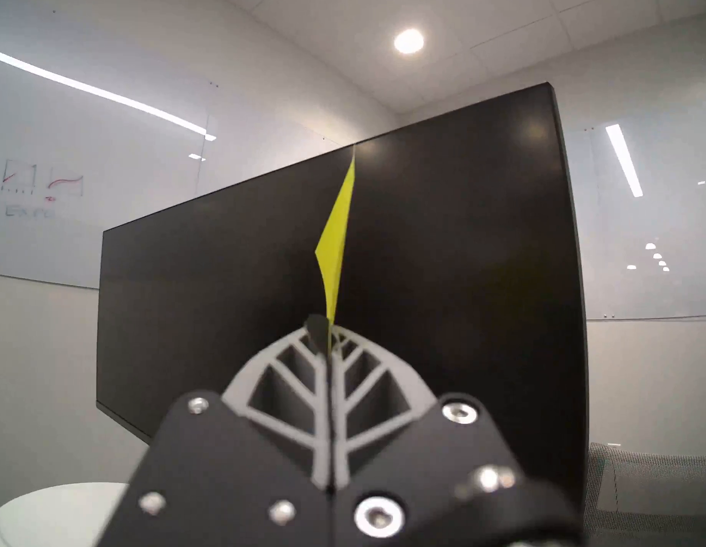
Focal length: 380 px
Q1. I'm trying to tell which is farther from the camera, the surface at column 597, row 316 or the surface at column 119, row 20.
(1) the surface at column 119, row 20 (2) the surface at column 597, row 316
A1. (2) the surface at column 597, row 316

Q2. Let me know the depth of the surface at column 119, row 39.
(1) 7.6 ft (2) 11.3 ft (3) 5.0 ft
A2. (3) 5.0 ft

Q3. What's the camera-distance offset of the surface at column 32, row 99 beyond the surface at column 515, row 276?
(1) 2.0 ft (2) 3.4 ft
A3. (2) 3.4 ft

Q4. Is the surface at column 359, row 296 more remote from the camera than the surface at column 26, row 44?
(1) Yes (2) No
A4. (2) No

